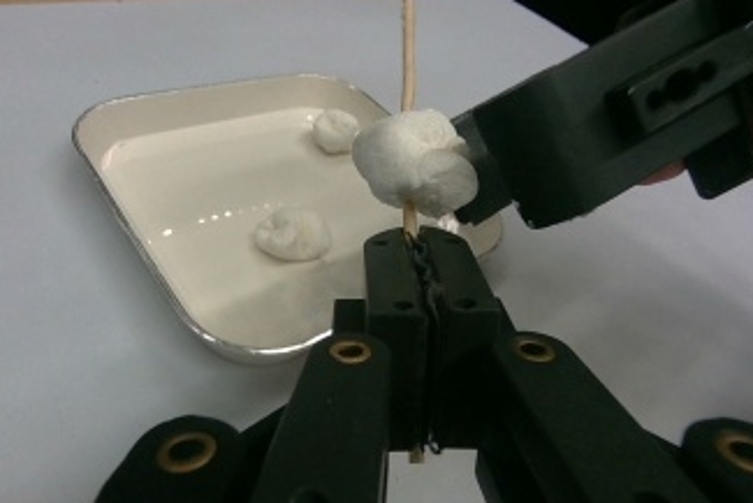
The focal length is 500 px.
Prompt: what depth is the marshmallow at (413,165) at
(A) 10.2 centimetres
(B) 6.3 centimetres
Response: A

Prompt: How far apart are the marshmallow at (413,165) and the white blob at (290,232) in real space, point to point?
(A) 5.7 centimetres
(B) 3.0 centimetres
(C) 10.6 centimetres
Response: C

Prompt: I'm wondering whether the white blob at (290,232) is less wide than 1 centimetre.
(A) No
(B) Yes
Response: A

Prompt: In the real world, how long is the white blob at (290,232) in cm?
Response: 2.9 centimetres

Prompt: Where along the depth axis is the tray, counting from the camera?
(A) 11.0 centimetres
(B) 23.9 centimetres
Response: B

